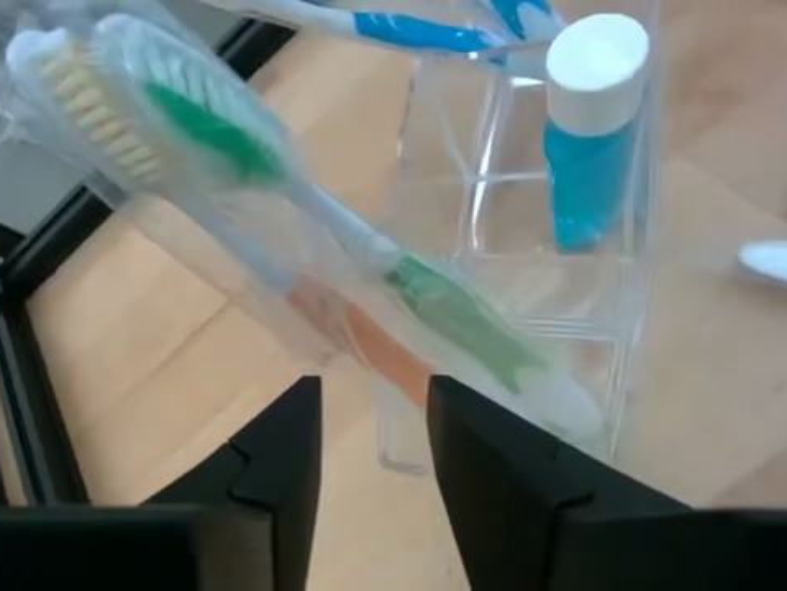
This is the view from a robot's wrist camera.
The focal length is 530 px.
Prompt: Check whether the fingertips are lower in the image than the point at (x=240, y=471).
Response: no

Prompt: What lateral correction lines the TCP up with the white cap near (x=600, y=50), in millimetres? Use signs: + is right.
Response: 56

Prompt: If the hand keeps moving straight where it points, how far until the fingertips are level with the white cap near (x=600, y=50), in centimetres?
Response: 4.2

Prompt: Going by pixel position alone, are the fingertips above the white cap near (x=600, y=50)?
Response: no

